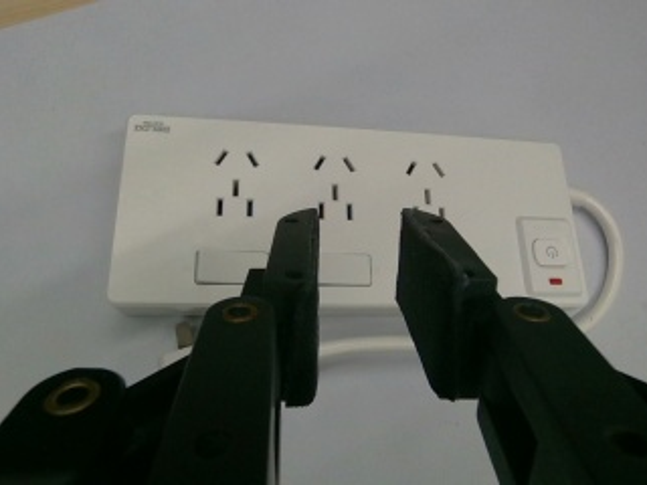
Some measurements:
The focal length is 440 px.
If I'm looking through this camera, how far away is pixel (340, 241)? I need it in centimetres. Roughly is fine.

19 cm.

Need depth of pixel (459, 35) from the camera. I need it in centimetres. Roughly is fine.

27 cm.

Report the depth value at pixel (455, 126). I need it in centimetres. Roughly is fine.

25 cm.

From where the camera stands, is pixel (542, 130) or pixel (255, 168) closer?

Pixel (255, 168).

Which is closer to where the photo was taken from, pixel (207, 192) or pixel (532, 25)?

Pixel (207, 192).

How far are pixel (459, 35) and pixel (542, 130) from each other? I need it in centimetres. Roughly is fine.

8 cm.

